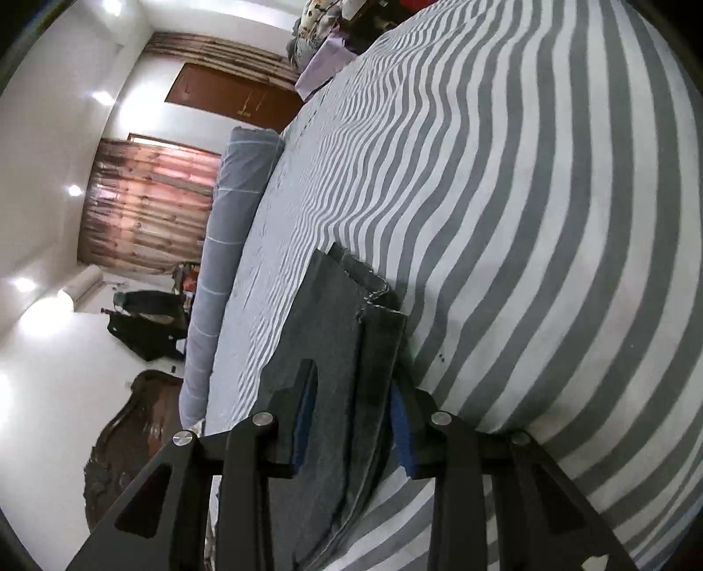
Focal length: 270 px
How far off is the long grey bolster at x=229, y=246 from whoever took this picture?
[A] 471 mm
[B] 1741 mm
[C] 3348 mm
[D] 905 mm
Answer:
[D] 905 mm
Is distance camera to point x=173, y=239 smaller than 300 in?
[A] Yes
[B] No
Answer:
[A] Yes
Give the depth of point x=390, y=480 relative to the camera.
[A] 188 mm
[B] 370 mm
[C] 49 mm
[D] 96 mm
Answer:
[D] 96 mm
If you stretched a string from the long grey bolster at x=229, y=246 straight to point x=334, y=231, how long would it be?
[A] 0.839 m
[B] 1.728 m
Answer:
[A] 0.839 m
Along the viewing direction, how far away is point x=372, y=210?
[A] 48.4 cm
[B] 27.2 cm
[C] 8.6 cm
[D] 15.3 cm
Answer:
[D] 15.3 cm
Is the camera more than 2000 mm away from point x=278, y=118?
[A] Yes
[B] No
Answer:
[A] Yes
